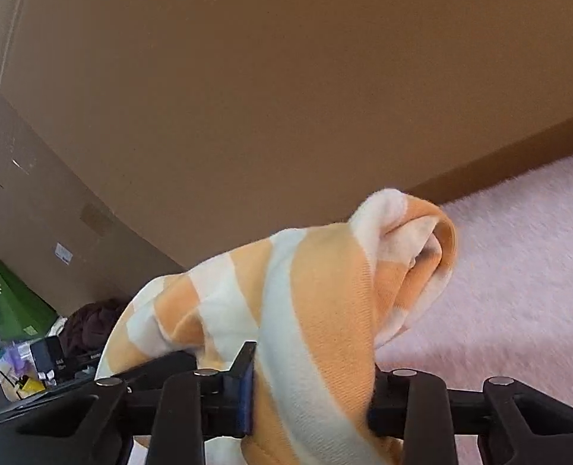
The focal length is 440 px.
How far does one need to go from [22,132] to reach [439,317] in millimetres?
461

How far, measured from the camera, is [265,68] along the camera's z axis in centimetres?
28.3

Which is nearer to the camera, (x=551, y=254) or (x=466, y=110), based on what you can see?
(x=551, y=254)

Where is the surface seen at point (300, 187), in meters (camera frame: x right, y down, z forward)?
(0.011, -0.036, 0.351)

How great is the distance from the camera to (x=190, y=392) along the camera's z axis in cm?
8.5

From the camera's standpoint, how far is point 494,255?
0.772ft

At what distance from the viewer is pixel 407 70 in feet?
0.82

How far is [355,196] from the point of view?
1.104 ft

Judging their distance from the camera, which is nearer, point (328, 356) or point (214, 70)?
point (328, 356)

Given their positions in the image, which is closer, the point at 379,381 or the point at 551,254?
the point at 379,381

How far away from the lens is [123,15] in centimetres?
27.6

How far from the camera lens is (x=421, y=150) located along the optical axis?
28.6 centimetres

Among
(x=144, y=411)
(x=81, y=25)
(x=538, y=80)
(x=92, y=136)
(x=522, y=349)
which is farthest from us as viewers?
(x=92, y=136)

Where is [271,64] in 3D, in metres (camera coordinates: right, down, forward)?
(-0.010, -0.111, 0.279)

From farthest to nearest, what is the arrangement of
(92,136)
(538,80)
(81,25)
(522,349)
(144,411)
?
(92,136) → (81,25) → (538,80) → (522,349) → (144,411)

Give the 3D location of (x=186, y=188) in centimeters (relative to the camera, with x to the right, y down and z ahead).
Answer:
(-9.1, -4.0, 39.7)

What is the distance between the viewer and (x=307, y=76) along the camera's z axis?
28.0 cm

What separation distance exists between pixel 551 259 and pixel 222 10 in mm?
242

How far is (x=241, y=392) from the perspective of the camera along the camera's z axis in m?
0.10

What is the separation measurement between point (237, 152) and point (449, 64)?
6.90 inches

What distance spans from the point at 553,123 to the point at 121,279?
1.958 ft

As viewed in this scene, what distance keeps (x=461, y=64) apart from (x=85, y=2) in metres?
0.27

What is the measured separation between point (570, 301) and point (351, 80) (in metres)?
0.18
